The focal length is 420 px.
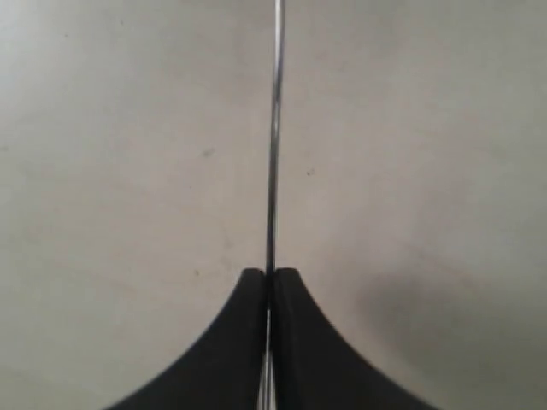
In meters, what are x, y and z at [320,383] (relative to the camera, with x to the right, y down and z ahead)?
(0.007, 0.031, 0.066)

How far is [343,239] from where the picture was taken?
0.164m

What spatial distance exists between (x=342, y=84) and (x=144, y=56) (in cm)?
7.3

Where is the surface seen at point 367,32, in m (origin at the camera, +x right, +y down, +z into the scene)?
(0.034, -0.055, 0.150)

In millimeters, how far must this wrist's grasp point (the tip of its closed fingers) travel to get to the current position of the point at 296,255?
47

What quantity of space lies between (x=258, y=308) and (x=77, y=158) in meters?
0.108

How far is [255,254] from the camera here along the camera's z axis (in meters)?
0.166

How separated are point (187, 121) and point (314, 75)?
0.050 meters

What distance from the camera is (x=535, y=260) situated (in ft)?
0.532

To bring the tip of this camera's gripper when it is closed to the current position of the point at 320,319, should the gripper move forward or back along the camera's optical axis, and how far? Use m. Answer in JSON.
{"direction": "back", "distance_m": 0.031}

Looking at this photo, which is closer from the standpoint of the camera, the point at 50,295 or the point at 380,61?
the point at 380,61

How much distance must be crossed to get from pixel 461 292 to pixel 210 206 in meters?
0.103

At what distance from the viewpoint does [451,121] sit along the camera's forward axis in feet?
0.506

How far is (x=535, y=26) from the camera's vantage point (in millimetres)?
148

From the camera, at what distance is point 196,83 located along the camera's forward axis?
156mm

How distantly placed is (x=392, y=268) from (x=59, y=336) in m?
0.139

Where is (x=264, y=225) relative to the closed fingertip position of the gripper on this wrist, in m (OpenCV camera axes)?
(-0.003, -0.017, 0.044)

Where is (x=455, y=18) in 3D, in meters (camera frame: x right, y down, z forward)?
(0.064, -0.059, 0.148)

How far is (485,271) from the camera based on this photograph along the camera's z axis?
164mm

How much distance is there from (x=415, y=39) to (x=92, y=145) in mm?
125

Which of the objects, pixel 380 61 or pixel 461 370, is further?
pixel 461 370

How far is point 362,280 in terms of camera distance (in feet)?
0.547

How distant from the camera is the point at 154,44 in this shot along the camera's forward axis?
0.506 ft

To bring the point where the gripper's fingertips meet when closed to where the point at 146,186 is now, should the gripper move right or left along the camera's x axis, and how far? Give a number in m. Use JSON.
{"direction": "left", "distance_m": 0.048}
